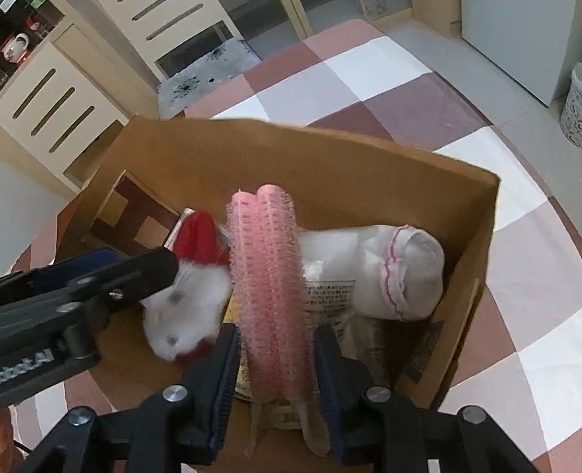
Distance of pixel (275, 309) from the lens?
4.6 inches
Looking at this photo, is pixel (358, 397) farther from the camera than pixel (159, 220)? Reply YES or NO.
NO
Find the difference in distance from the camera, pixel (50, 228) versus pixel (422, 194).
13.5 inches
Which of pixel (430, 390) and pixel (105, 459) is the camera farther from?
pixel (430, 390)
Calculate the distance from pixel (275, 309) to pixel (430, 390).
2.5 inches
